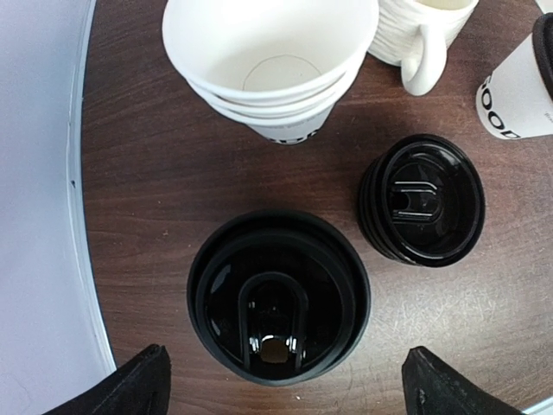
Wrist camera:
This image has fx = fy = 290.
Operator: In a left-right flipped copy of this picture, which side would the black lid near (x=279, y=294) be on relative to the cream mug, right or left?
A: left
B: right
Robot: B
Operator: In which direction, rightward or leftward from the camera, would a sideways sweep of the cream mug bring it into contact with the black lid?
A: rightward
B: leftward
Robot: B
